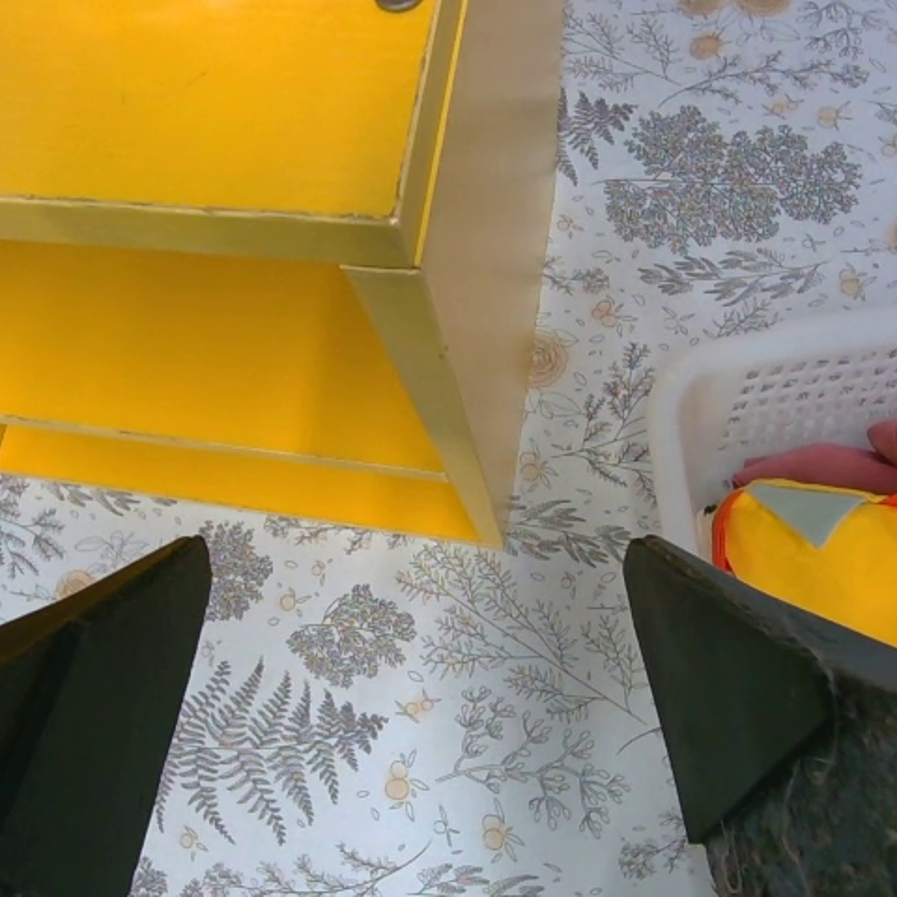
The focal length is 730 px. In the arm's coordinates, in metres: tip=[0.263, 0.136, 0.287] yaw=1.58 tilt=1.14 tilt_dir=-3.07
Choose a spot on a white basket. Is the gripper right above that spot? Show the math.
White basket: pixel (808, 382)
Going straight down, the gripper lands at: (501, 616)
Gap right in the picture ≈ 0.155 m
Gap up in the picture ≈ 0.105 m
Picture right, in the arm's axes = (cos(yaw), sin(yaw)) = (cos(1.58), sin(1.58)) = (-0.009, 1.000)
Picture up, in the arm's axes = (-sin(yaw), cos(yaw)) = (-1.000, -0.009)
Move = gap right × picture right + gap up × picture up = 0.155 × (-0.009, 1.000) + 0.105 × (-1.000, -0.009) = (-0.106, 0.154) m
Goal = tip + move = (0.263, 0.136) + (-0.106, 0.154) = (0.157, 0.290) m
Distance to move = √((-0.106)² + 0.154²) = 0.187 m
Lined up (within 0.02 m)? 0.187 ≥ 0.02, so no
